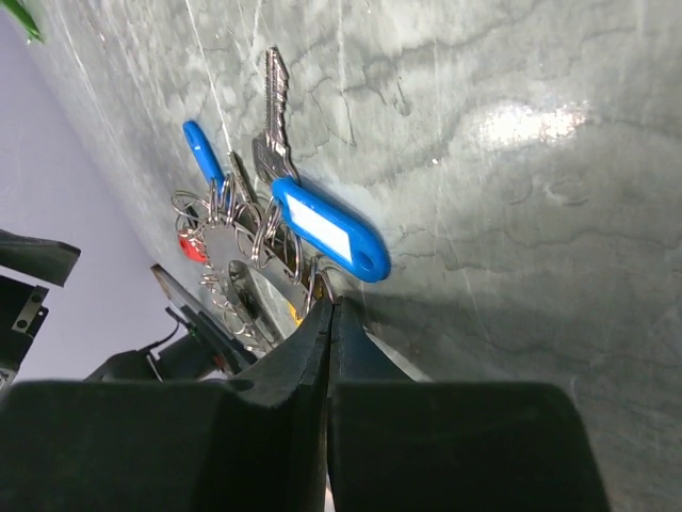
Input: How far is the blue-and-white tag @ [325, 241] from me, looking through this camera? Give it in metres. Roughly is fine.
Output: about 0.13 metres
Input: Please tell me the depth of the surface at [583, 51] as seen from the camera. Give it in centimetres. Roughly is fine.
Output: about 5 centimetres
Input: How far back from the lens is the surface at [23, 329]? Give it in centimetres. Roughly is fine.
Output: about 29 centimetres
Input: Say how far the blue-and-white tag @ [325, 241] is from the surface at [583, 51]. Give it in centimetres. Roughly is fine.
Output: about 9 centimetres
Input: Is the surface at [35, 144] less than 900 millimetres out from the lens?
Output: yep
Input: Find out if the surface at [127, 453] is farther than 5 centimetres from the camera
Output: nope
